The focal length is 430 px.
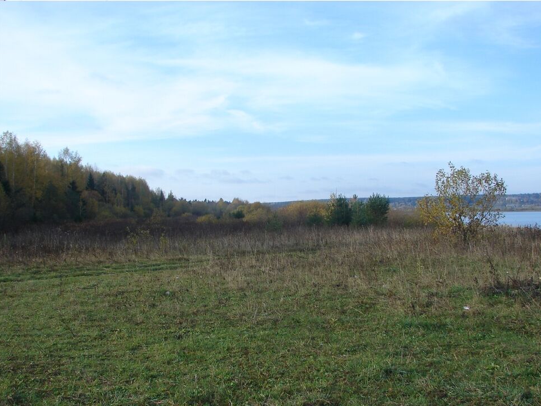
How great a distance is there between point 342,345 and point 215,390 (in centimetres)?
194

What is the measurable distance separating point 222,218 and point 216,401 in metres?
40.3

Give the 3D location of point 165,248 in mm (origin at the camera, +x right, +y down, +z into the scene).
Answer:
(-4079, 1784, 16397)

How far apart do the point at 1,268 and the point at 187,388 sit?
38.2 ft

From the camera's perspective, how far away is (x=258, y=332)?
609 centimetres

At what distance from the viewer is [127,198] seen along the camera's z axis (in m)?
70.1

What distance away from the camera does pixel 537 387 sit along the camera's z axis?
3999 mm

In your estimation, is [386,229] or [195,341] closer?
[195,341]

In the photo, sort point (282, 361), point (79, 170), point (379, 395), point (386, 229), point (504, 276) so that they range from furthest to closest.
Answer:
point (79, 170)
point (386, 229)
point (504, 276)
point (282, 361)
point (379, 395)

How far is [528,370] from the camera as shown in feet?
14.4

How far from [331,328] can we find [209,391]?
8.36ft

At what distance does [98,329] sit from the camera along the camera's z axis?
6.46m

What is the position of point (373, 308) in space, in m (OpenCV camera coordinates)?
(1.74, 1.77, 7.22)

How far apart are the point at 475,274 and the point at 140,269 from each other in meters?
9.24

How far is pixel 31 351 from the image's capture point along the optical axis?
5373mm

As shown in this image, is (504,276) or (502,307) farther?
(504,276)

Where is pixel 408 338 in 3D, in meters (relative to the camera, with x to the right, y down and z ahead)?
(1.81, 1.77, 5.64)

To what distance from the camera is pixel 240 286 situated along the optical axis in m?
9.27

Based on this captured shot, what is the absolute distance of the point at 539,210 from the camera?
34.5 metres

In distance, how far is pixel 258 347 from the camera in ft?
18.0

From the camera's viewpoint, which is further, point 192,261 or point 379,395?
point 192,261

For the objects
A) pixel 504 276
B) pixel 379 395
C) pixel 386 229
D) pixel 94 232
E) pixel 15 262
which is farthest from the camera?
pixel 94 232

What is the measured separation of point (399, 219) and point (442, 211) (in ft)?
67.4
